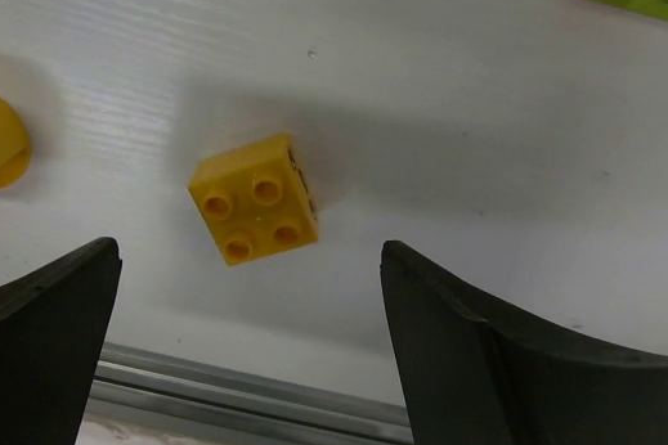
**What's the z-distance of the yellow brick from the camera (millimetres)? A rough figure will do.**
151

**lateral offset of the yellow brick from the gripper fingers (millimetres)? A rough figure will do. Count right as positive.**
2

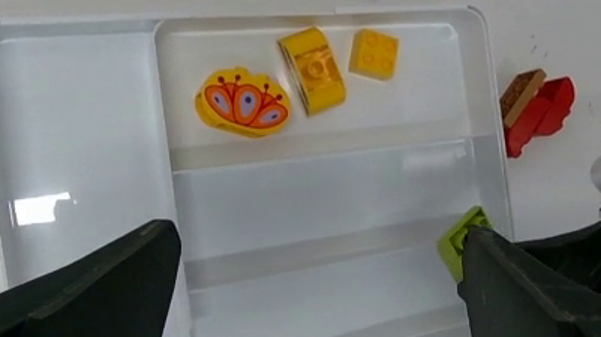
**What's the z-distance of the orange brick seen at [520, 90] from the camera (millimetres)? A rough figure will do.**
514

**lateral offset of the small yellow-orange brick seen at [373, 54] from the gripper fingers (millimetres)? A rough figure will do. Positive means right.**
32

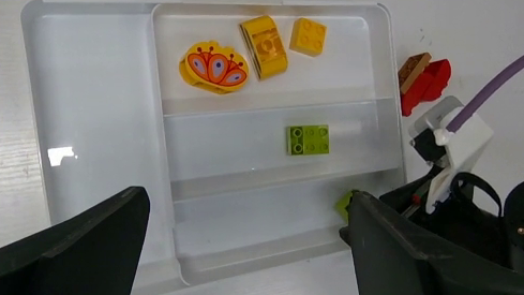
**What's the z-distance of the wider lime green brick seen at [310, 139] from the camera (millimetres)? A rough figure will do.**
451

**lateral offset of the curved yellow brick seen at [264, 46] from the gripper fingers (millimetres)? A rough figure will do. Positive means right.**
7

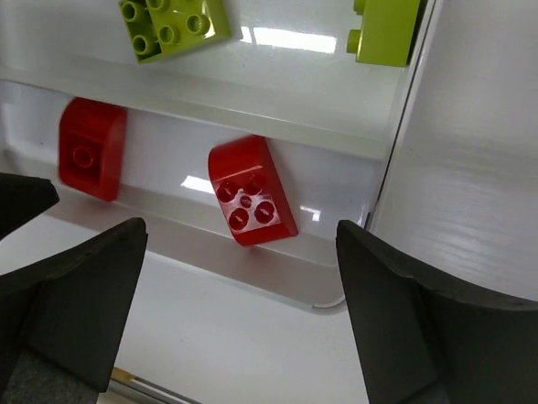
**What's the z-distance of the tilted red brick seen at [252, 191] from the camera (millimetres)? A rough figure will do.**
189

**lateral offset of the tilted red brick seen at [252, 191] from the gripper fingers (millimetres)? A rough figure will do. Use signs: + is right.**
5

